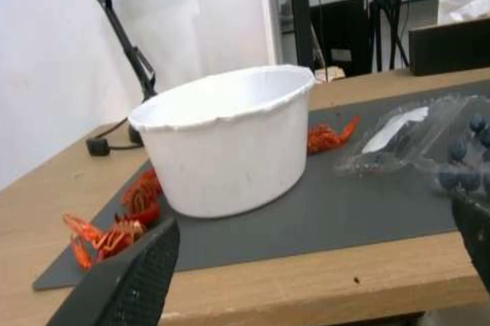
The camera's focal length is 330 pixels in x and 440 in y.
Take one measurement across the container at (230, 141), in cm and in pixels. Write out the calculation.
True size ≈ 17.5 cm
Edges: (155, 167), (307, 116)
Size in pixels = sqrt((307 - 155)^2 + (167 - 116)^2) = 160 px
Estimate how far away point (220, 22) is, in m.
0.766
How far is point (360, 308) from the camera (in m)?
0.251
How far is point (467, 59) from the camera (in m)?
0.712
